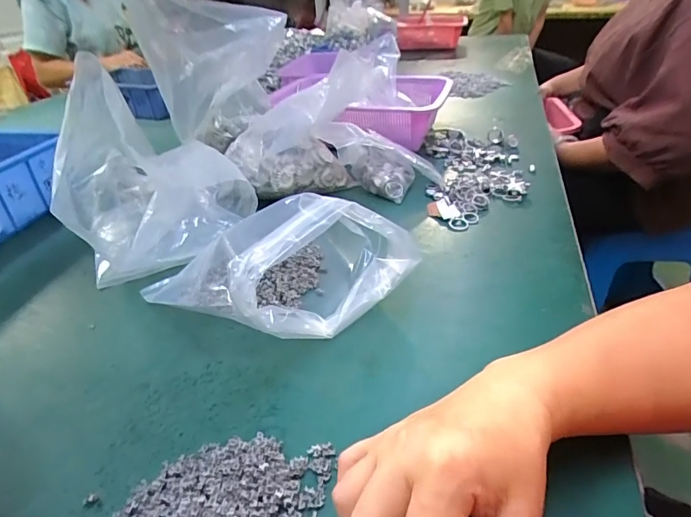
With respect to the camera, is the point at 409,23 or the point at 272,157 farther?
the point at 409,23

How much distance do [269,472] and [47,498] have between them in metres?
0.137

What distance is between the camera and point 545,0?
1543 millimetres

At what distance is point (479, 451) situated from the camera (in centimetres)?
20.0

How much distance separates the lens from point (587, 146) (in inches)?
32.06

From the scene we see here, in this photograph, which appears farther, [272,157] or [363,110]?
[363,110]

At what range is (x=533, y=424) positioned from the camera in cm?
22.0

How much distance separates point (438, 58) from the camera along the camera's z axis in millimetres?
1209

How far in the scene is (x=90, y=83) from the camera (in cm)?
41.9

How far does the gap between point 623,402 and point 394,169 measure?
42.4 centimetres

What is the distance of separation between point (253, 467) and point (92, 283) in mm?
298

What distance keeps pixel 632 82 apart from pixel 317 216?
2.334ft

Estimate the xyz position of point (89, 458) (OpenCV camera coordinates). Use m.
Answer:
(-0.168, 0.132, 0.289)

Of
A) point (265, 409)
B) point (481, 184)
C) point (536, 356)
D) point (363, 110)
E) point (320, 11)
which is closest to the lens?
point (536, 356)

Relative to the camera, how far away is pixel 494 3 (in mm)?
1452

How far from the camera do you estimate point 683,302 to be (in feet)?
0.930

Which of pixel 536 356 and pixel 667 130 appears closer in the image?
pixel 536 356

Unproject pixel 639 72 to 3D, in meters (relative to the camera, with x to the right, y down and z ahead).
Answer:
(0.487, -0.308, 0.729)

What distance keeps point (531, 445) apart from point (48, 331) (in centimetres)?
39.9

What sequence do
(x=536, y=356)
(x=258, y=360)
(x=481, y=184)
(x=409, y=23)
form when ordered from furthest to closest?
(x=409, y=23)
(x=481, y=184)
(x=258, y=360)
(x=536, y=356)

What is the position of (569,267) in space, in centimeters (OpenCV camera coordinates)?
(22.0, 0.8, 43.2)

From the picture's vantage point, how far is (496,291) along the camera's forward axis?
41.6cm
